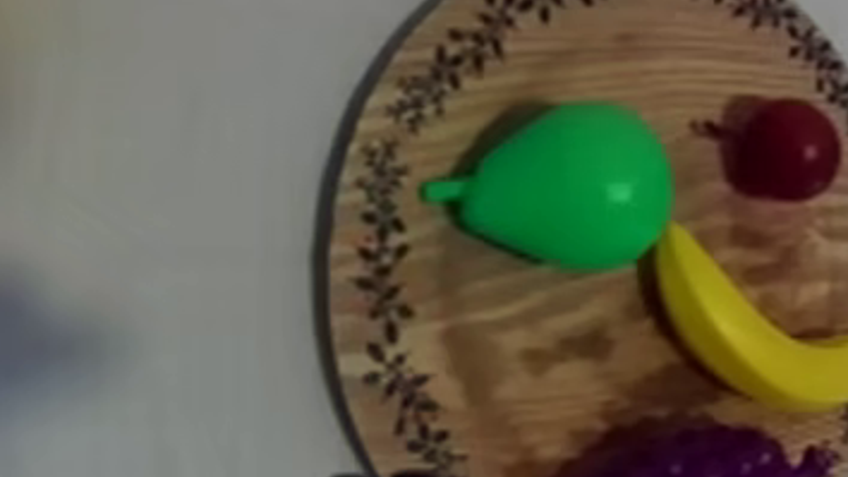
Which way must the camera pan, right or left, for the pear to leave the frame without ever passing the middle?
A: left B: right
A
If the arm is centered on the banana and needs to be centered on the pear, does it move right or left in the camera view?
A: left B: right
A
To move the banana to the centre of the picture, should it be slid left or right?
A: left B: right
A
